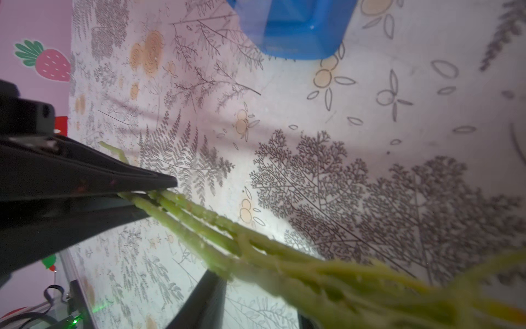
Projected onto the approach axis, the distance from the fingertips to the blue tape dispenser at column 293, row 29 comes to 4 cm.
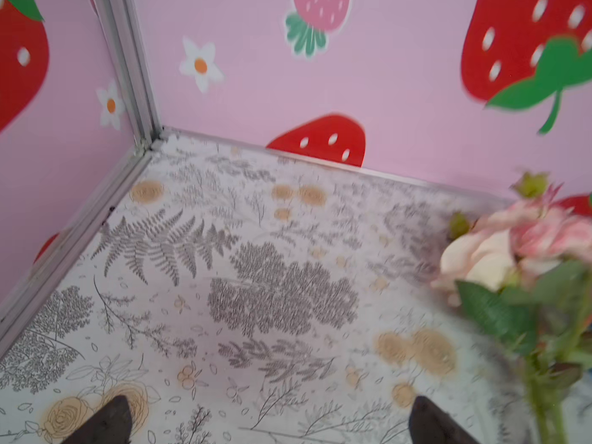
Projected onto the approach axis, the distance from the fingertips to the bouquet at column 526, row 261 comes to 15 cm.
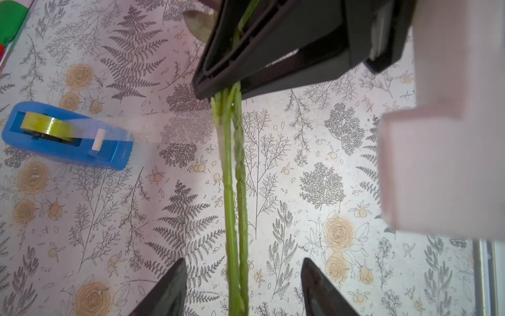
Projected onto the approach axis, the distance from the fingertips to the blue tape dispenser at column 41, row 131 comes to 12 cm.
